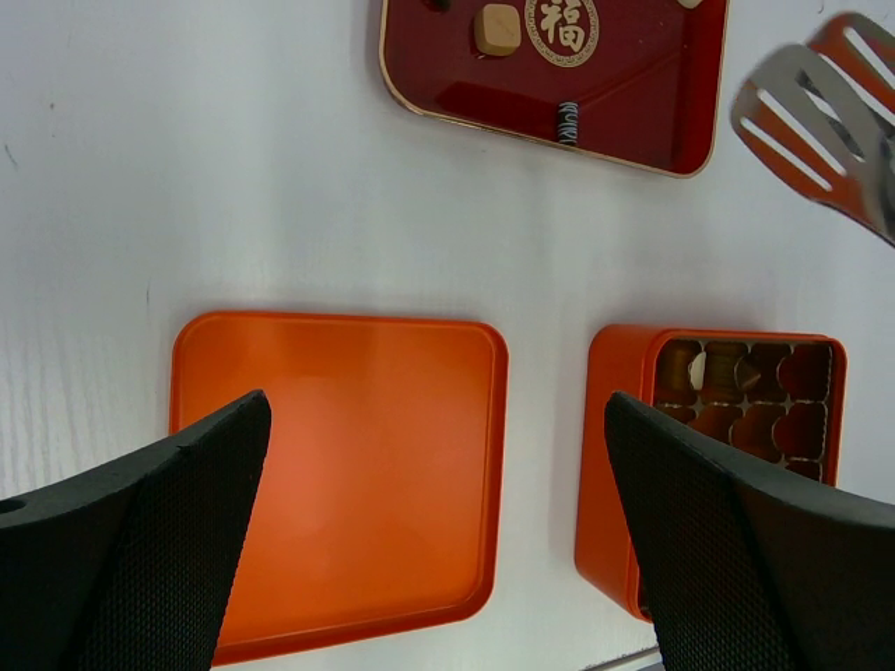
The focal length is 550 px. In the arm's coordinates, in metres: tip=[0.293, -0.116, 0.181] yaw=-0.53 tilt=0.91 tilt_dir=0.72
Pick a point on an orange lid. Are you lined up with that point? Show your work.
Orange lid: pixel (371, 541)
Going straight down, the gripper lands at: (324, 363)
Offset right in the picture ~ 0.027 m
Offset up in the picture ~ -0.106 m
Picture right, in the arm's axes = (cos(yaw), sin(yaw)) = (cos(-0.53), sin(-0.53)) = (0.863, -0.506)
Picture up, in the arm's axes = (-sin(yaw), cos(yaw)) = (0.506, 0.863)
Move = offset right * picture right + offset up * picture up = 0.027 * (0.863, -0.506) + (-0.106) * (0.506, 0.863) = (-0.030, -0.105) m
Goal = tip + move = (0.293, -0.116) + (-0.030, -0.105) = (0.263, -0.221) m
Length of the move = sqrt((-0.030)**2 + (-0.105)**2) = 0.109 m
Lined up (within 0.02 m)? 0.109 >= 0.02, so no
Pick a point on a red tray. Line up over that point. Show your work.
Red tray: pixel (645, 91)
Going straight down, the gripper lands at: (324, 363)
Offset right in the picture ~ 0.217 m
Offset up in the picture ~ 0.180 m
Picture right, in the arm's axes = (cos(yaw), sin(yaw)) = (cos(-0.53), sin(-0.53)) = (0.863, -0.506)
Picture up, in the arm's axes = (-sin(yaw), cos(yaw)) = (0.506, 0.863)
Move = offset right * picture right + offset up * picture up = 0.217 * (0.863, -0.506) + 0.180 * (0.506, 0.863) = (0.278, 0.046) m
Goal = tip + move = (0.293, -0.116) + (0.278, 0.046) = (0.571, -0.070) m
Length of the move = sqrt(0.278**2 + 0.046**2) = 0.282 m
Lined up to begin with (within 0.02 m)? 0.282 >= 0.02, so no
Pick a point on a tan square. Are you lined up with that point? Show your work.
Tan square: pixel (498, 27)
Going straight down, the gripper lands at: (324, 363)
Offset right in the picture ~ 0.097 m
Offset up in the picture ~ 0.193 m
Picture right, in the arm's axes = (cos(yaw), sin(yaw)) = (cos(-0.53), sin(-0.53)) = (0.863, -0.506)
Picture up, in the arm's axes = (-sin(yaw), cos(yaw)) = (0.506, 0.863)
Move = offset right * picture right + offset up * picture up = 0.097 * (0.863, -0.506) + 0.193 * (0.506, 0.863) = (0.181, 0.117) m
Goal = tip + move = (0.293, -0.116) + (0.181, 0.117) = (0.474, 0.001) m
Length of the move = sqrt(0.181**2 + 0.117**2) = 0.216 m
Lined up (within 0.02 m)? 0.216 >= 0.02, so no
